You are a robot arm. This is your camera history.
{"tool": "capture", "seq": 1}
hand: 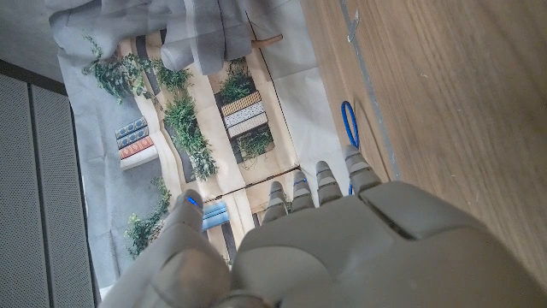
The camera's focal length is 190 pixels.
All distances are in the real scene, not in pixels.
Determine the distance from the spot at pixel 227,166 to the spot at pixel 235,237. It's about 20.9 cm.
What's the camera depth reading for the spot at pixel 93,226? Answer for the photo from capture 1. 64.8 cm, roughly.
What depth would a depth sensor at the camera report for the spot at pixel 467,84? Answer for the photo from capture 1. Looks like 13.1 cm.
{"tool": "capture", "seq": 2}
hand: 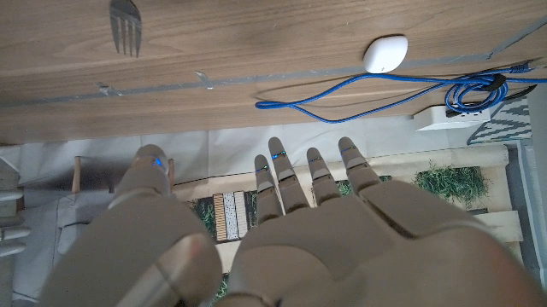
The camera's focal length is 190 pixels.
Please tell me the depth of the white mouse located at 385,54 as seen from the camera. About 24.2 cm.
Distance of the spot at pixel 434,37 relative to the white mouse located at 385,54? Roughly 6.9 cm in a straight line.
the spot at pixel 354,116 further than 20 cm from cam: yes
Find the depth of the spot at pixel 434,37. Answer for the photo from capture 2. About 24.6 cm from the camera.
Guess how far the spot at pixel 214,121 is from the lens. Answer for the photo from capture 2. 52.7 cm or so.
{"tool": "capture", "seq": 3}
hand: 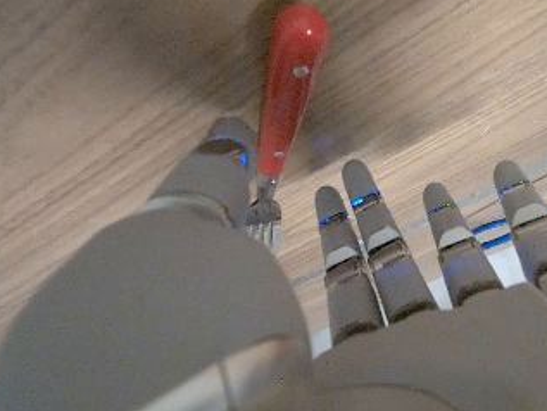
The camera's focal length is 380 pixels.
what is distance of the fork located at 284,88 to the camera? The fork located at 284,88 sits about 14.1 cm away.
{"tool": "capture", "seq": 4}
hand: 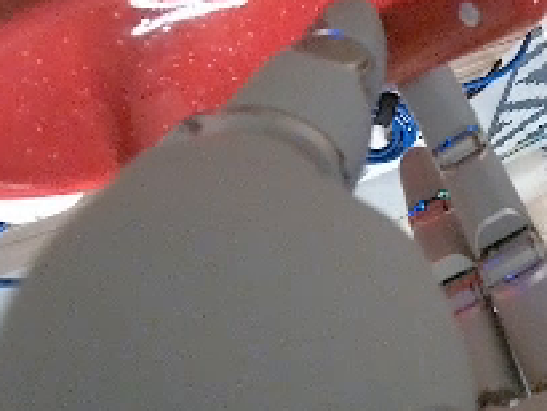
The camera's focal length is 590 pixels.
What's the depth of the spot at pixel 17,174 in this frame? I'd estimate 23.0 cm.
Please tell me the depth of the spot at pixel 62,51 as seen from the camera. Maybe 24.4 cm.
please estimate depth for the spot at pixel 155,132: Estimated at 26.7 cm.
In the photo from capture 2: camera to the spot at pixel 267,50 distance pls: Its depth is about 25.4 cm.
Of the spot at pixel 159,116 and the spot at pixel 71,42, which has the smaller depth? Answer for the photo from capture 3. The nearer one is the spot at pixel 71,42.
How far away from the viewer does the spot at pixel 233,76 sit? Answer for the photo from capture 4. Looks like 27.3 cm.
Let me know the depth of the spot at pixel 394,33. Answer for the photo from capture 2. I'd say 23.6 cm.
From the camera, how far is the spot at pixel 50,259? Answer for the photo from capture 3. 23.8 cm or so.
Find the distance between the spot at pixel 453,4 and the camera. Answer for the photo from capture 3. It's 13.8 cm away.
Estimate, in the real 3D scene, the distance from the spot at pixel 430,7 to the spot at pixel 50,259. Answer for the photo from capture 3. It comes to 22.3 cm.
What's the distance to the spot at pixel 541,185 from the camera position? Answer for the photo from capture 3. I'd estimate 32.0 cm.
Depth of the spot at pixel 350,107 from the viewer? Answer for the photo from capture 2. Estimated at 47.1 cm.
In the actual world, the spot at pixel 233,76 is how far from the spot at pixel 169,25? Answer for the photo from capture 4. Looks like 3.0 cm.
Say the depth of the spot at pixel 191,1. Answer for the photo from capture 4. I'd say 25.3 cm.
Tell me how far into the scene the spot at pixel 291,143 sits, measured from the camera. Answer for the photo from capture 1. It's 57.6 cm away.
